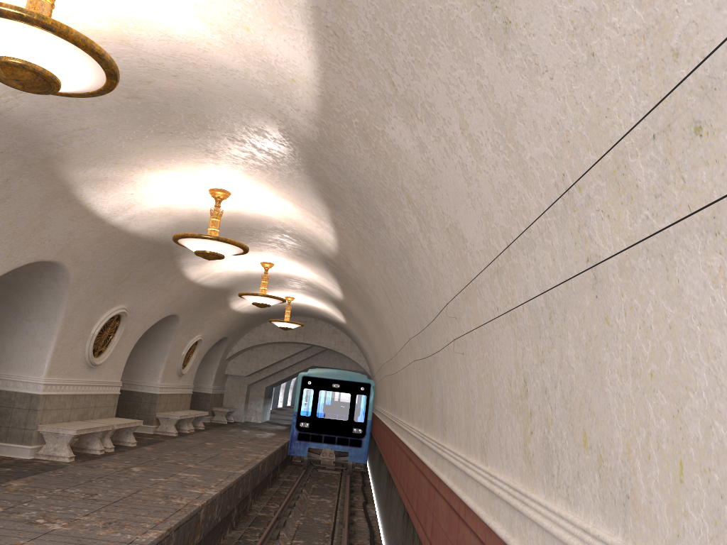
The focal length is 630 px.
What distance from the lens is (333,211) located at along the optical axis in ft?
23.4

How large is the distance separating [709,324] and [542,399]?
121 cm

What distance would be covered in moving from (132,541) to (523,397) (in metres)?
4.56

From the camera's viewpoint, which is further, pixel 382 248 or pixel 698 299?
pixel 382 248

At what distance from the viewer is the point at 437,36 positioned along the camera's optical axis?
2434 mm

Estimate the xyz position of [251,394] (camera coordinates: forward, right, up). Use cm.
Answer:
(2456, -436, -475)

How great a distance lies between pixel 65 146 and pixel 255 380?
18.1 m

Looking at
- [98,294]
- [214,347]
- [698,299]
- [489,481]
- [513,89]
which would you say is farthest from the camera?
[214,347]

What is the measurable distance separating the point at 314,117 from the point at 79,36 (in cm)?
184

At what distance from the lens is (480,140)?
2.51 meters

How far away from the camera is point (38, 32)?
3355 mm

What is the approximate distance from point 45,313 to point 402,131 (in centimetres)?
830

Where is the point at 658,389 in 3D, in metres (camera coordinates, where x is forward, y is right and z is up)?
(1.48, 0.69, -0.28)

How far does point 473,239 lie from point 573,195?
4.14 feet

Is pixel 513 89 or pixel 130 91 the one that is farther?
pixel 130 91

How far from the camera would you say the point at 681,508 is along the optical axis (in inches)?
54.1

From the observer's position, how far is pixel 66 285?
949cm

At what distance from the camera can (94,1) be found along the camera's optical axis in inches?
173

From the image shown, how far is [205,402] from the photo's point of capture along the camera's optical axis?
21536 millimetres

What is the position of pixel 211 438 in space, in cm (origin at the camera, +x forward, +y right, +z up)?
(1595, -386, -422)

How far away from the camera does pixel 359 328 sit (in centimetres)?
1601

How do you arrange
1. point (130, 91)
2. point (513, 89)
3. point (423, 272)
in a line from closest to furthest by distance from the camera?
point (513, 89) → point (423, 272) → point (130, 91)

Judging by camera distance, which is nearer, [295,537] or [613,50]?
[613,50]
